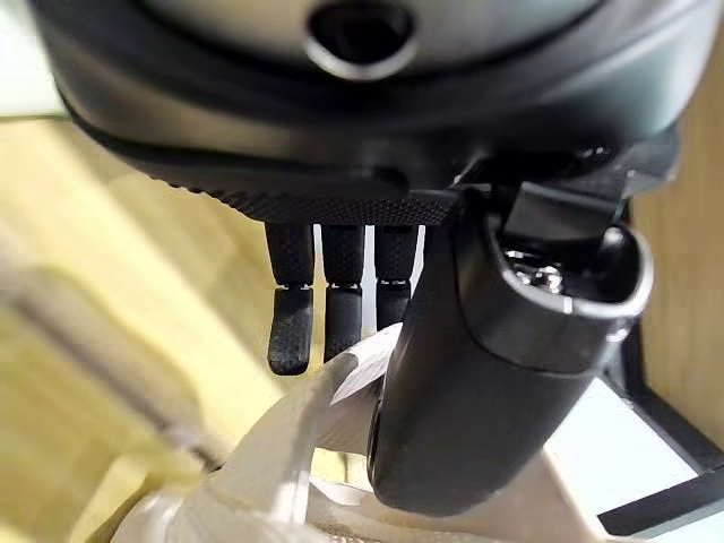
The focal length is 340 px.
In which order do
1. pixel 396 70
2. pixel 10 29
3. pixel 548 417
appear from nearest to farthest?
pixel 396 70 < pixel 548 417 < pixel 10 29

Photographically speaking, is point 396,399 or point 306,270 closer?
point 396,399

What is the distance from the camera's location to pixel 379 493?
0.296 feet

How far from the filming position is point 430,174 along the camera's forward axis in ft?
0.177

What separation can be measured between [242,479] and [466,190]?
0.254ft

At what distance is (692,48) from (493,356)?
47 millimetres

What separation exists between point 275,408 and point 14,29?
7.23 inches

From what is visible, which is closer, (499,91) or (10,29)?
(499,91)

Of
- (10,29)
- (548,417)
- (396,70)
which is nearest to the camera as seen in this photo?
(396,70)

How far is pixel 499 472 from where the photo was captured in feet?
0.248

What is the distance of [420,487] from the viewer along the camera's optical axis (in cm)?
8.3

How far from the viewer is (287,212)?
84 mm

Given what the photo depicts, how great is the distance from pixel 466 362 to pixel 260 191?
1.86 inches

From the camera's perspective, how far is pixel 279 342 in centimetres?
15.7

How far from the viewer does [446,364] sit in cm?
6.1

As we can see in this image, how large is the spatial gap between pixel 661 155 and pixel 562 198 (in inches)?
0.64

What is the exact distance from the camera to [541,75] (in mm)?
41

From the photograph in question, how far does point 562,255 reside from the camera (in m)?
0.058

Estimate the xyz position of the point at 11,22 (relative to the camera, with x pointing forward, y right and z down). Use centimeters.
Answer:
(13.0, -14.5, -10.3)

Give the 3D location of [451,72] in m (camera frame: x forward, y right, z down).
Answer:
(0.041, 0.009, -0.025)

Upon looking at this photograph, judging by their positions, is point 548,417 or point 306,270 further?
point 306,270

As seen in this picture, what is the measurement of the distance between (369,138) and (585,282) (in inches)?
1.66

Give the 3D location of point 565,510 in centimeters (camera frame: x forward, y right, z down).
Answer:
(8.9, 4.8, 5.9)
